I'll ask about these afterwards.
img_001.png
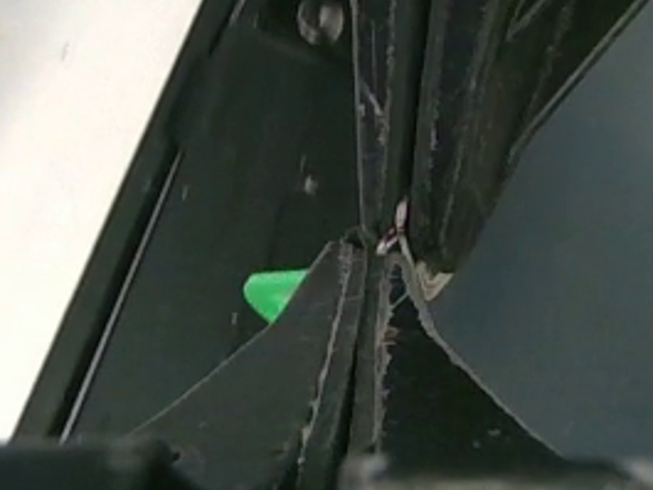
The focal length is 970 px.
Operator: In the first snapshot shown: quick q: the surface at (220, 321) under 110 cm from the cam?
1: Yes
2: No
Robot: 1
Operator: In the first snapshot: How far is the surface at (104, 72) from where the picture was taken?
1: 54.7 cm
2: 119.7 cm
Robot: 1
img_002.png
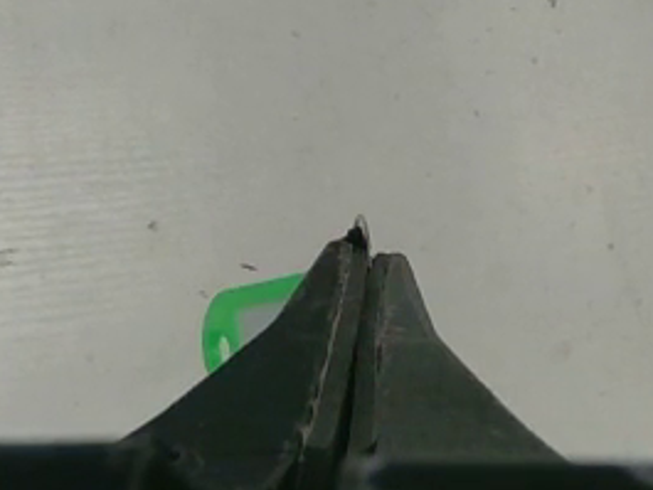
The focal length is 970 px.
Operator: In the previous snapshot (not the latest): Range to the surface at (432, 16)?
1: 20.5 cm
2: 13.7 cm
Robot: 2
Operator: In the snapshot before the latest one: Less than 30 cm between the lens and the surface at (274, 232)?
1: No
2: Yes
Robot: 1
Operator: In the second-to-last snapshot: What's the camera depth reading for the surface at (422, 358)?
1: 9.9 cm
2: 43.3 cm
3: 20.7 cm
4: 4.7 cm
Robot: 1
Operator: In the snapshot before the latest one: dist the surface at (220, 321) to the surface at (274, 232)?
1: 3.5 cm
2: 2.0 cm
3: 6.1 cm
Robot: 3
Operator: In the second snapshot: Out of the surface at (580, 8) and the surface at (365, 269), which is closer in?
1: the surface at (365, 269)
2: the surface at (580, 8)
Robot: 1
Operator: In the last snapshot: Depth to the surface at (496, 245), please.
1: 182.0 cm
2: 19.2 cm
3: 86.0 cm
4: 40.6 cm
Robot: 4
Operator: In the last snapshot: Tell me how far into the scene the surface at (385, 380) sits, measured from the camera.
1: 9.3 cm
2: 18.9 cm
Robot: 1
